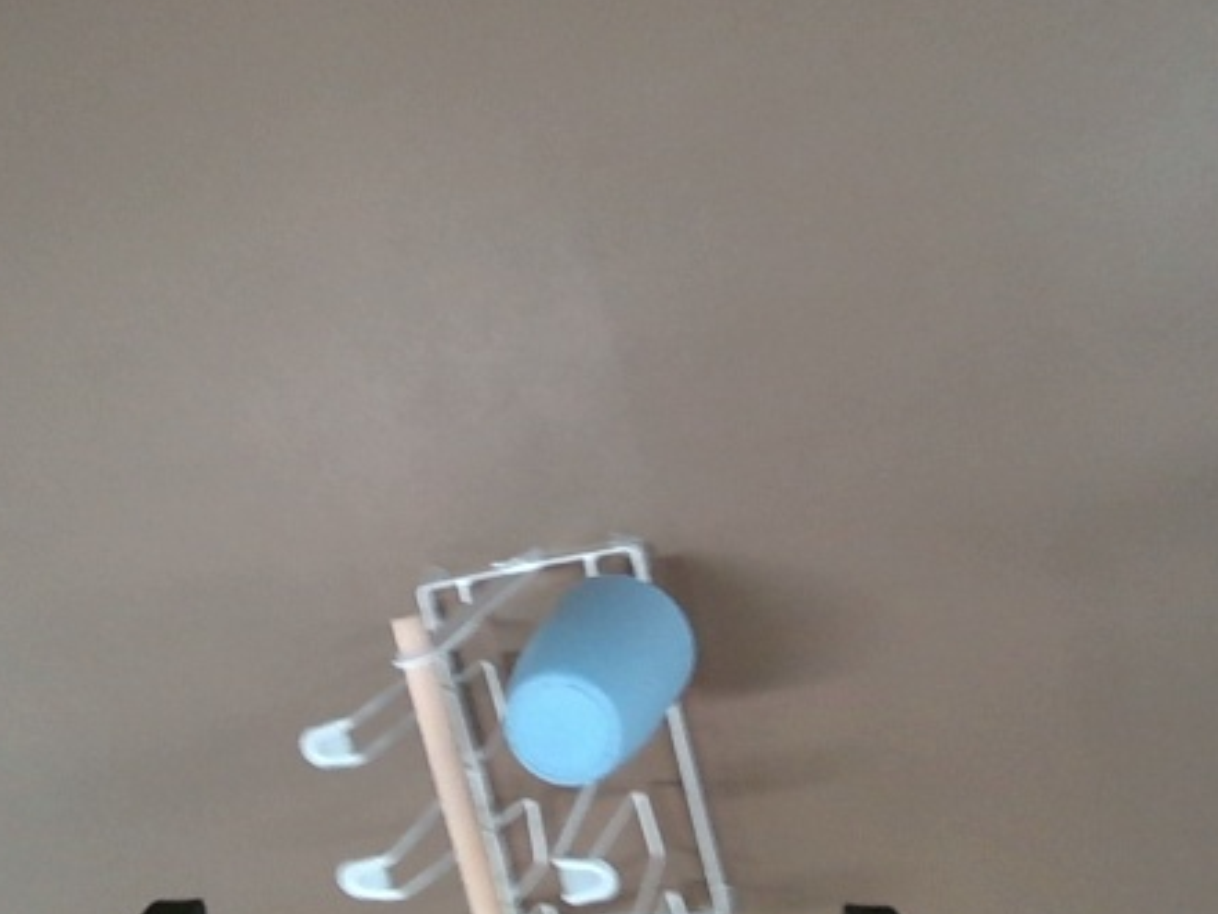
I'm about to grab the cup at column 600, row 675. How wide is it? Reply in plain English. 70 mm or so.
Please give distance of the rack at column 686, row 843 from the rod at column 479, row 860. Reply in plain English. approx 195 mm
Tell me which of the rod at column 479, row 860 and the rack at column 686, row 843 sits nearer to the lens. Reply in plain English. That would be the rod.
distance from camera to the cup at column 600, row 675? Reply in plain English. Looks like 450 mm.
